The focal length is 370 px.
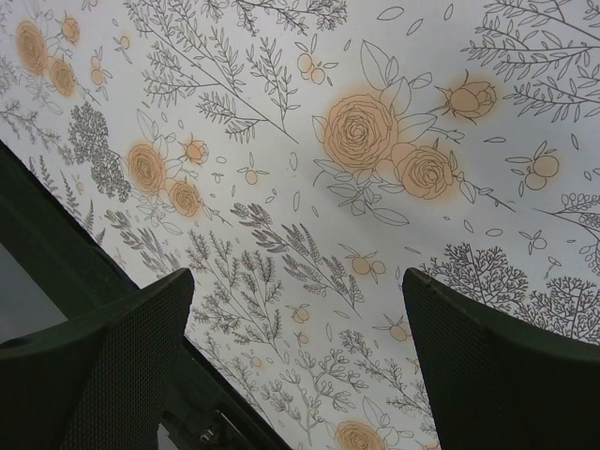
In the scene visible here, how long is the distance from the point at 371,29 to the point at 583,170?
0.12 metres

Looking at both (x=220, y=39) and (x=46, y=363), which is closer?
(x=46, y=363)

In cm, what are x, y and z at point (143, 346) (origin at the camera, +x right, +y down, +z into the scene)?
(-4.4, 3.3, 10.3)

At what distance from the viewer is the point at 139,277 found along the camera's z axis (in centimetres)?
32.9

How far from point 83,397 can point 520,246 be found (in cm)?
18.5

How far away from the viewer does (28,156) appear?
351 mm

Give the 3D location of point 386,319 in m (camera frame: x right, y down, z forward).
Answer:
(0.053, 0.055, 0.225)

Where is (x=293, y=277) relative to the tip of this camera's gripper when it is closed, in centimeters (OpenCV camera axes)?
(-0.3, 1.4, 9.9)

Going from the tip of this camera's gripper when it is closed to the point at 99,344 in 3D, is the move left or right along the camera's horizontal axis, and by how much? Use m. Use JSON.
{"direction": "left", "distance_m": 0.043}

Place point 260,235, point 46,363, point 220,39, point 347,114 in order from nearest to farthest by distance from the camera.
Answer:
point 46,363 < point 347,114 < point 220,39 < point 260,235

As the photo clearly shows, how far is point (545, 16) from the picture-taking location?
0.483 ft

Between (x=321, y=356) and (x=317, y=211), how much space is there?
0.11 m

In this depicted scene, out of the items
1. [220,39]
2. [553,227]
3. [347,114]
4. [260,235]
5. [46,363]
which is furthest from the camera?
[260,235]

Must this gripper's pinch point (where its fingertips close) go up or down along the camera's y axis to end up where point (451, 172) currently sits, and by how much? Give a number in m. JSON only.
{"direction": "up", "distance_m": 0.047}

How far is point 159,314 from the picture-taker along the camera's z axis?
114mm

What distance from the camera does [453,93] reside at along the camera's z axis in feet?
0.56

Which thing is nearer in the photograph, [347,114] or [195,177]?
[347,114]

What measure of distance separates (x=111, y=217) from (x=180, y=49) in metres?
0.16

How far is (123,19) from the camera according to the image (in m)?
0.25

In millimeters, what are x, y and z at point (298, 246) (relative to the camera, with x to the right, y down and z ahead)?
(-1, 11, 238)

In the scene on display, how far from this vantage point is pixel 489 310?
99mm

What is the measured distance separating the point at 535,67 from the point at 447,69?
1.39 inches

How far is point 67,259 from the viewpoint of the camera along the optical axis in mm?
378

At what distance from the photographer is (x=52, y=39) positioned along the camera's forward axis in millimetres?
285

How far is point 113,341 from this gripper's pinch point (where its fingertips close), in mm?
76

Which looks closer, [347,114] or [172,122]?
[347,114]

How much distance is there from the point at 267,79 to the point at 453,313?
16.8 centimetres
